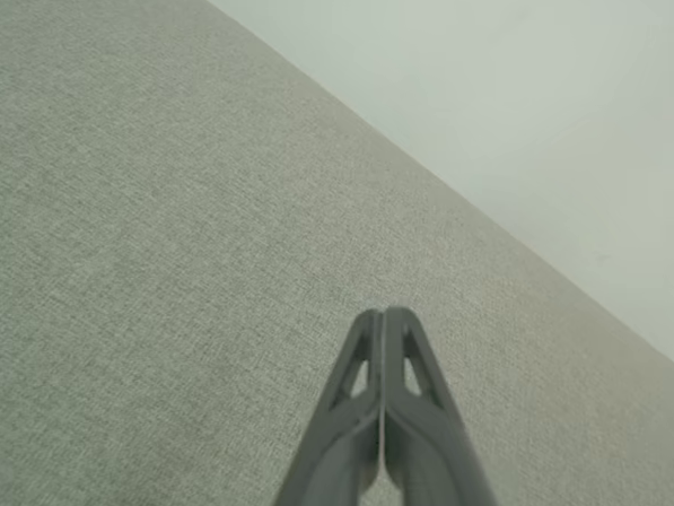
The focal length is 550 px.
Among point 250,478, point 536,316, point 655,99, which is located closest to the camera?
point 250,478

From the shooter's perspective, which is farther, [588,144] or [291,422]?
[588,144]

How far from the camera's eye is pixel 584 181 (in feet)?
2.035

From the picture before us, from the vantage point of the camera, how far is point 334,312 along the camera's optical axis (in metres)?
0.254

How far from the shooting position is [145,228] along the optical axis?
231 millimetres

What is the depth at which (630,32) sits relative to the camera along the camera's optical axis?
54.7 centimetres

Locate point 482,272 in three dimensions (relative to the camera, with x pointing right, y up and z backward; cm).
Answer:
(9.9, -1.3, -36.8)

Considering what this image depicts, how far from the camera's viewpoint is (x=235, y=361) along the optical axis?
8.23 inches

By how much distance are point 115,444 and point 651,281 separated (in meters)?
0.670

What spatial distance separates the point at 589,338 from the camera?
0.399 m

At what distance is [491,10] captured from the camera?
1.859 ft

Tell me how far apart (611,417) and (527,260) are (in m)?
0.155

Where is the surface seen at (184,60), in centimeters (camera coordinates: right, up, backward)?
(-9.3, 11.7, -35.5)

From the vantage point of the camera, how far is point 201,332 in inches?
8.28

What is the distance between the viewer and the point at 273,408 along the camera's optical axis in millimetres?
204

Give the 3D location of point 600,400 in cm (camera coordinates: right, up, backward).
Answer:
(16.9, -9.4, -33.3)

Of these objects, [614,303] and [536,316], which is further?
[614,303]

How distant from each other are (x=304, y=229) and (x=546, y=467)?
17.1 cm

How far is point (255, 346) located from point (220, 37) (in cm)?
28.4

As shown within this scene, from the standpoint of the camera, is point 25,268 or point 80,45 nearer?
point 25,268

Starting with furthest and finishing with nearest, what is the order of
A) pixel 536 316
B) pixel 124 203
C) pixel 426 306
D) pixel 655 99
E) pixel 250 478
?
pixel 655 99 > pixel 536 316 > pixel 426 306 > pixel 124 203 > pixel 250 478

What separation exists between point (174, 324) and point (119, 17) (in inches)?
9.26

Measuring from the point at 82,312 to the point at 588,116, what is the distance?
1.841 ft
